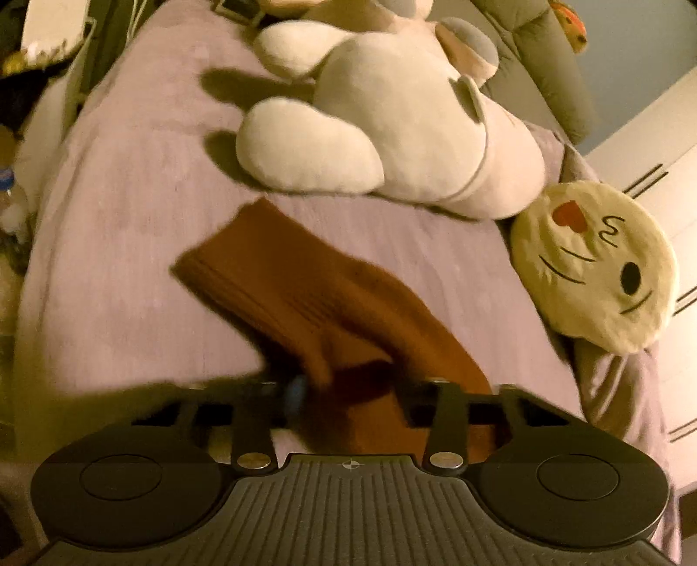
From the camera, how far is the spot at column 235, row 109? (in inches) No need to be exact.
9 inches

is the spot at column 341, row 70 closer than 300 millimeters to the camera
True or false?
true

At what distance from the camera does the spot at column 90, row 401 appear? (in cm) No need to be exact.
9 centimeters

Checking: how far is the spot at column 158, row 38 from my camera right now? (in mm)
206 millimeters

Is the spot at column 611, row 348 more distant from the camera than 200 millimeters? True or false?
true

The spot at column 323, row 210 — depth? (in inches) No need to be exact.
9 inches

